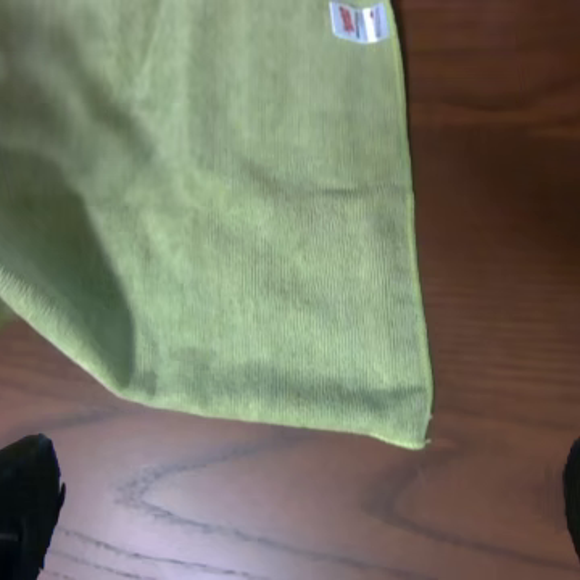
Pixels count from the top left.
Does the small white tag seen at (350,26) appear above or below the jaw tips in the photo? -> In the photo, the small white tag seen at (350,26) is above the jaw tips.
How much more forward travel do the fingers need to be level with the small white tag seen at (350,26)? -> The small white tag seen at (350,26) is 0.285 metres ahead.
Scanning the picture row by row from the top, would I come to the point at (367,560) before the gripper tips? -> No.
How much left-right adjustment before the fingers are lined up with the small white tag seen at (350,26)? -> Should be 0.026 metres to the right.
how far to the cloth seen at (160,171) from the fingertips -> About 0.265 metres.
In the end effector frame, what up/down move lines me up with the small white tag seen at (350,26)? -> Approximately 0.084 metres up.
